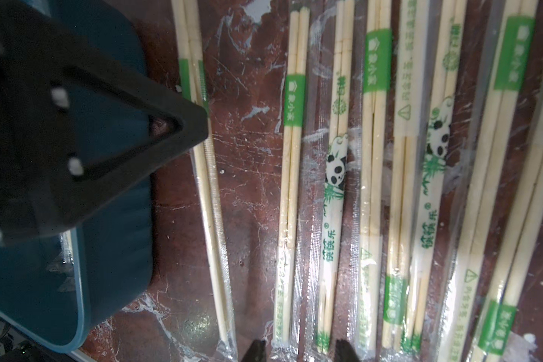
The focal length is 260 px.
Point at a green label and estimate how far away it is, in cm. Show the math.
Pixel: (520, 24)
Edge pixels: (500, 50), (527, 56)
Size in the image = sqrt((527 - 500)^2 + (56 - 50)^2) = 28 px
Real size: about 1.1 cm
Depth = focal length * real size / size in the image = 260 * 1.1 / 28 = 10.2 cm
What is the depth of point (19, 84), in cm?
7.3
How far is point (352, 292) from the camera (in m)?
0.160
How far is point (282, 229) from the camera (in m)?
0.168
